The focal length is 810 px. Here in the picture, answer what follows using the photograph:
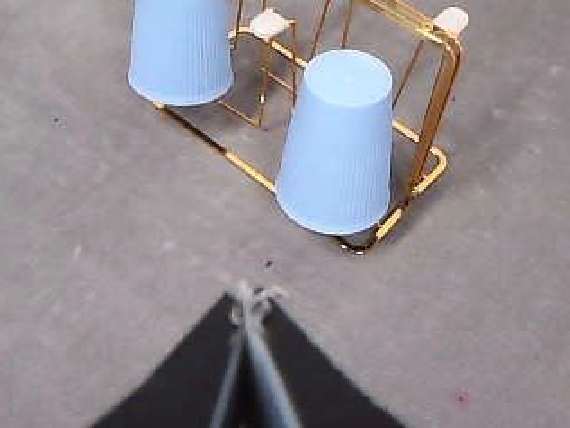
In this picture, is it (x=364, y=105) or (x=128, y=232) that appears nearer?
(x=364, y=105)

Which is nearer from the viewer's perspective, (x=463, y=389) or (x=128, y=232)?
(x=463, y=389)

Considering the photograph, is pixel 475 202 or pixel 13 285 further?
pixel 475 202

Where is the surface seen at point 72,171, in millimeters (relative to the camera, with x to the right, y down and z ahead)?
(-164, -33, 618)

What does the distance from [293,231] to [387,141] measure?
0.401 feet

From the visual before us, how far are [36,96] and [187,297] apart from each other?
0.224m

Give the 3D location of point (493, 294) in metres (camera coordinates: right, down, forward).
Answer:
(0.150, 0.057, 0.596)

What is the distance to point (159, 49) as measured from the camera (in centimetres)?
54.4

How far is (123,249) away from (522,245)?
298 mm

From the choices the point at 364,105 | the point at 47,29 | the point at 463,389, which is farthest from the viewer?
the point at 47,29

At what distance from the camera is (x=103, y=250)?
583 millimetres

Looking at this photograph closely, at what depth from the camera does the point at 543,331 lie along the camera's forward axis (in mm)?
582

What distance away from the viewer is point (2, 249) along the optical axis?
0.575m

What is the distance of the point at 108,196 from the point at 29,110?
0.359 feet

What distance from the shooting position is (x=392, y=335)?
57.0 centimetres

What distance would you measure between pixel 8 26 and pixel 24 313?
0.284 meters

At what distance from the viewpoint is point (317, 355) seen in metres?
0.107

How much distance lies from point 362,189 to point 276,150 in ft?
0.441

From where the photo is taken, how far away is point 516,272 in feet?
1.993

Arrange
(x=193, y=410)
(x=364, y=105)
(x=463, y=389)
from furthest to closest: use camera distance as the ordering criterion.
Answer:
(x=463, y=389) → (x=364, y=105) → (x=193, y=410)

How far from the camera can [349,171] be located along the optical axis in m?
0.519

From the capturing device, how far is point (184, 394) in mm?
95

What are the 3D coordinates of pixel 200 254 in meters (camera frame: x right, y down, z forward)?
(-0.061, 0.029, 0.590)
